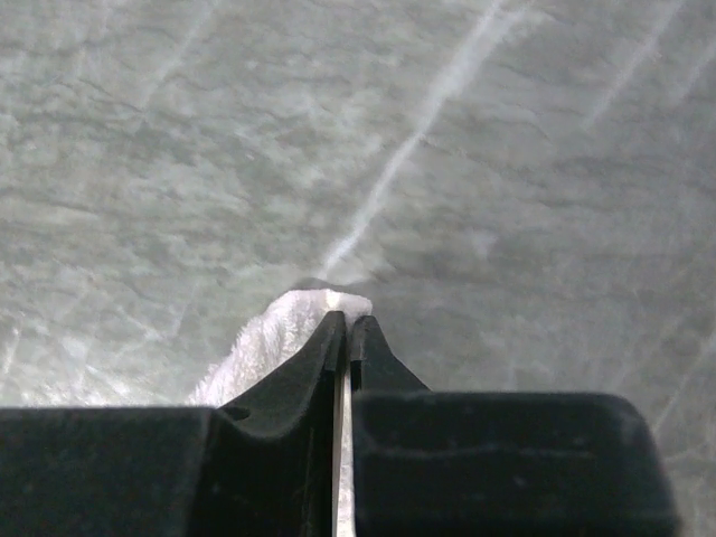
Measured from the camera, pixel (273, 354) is 15.7 cm away.
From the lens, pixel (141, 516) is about 3.0 cm away.
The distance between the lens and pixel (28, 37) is 15.3 cm.
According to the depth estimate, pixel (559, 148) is 14.5 cm from the camera.
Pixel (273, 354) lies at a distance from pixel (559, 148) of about 11.0 cm.
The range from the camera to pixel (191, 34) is 14.9 cm.
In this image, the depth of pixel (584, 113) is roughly 14.4 cm.
